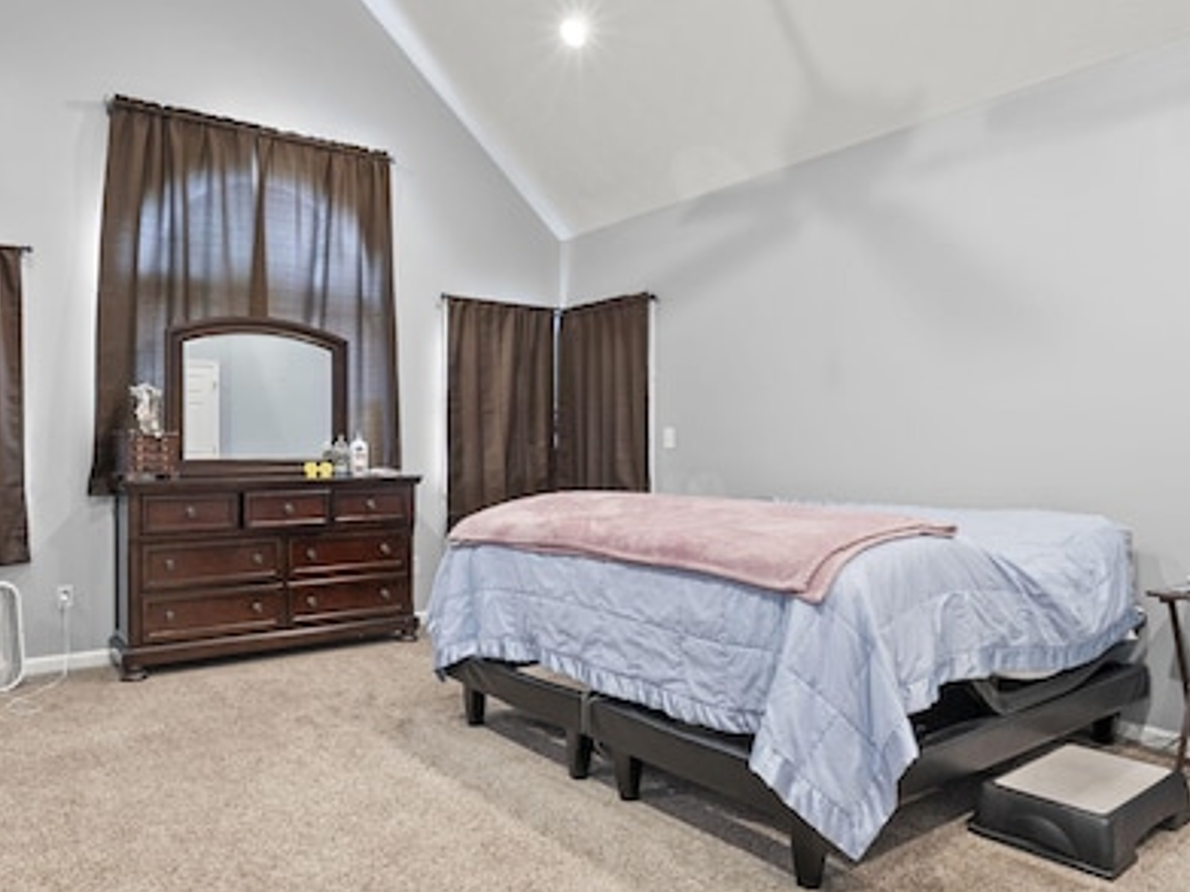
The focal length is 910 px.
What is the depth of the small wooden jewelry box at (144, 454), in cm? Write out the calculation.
Edges: (117, 454), (179, 454)
Physical size ~ 31.9 cm
Size in the image = 179 - 117 = 62 px
Distance from the camera = focal length * physical size / size in the image = 910 * 31.9 / 62 = 468.2 cm
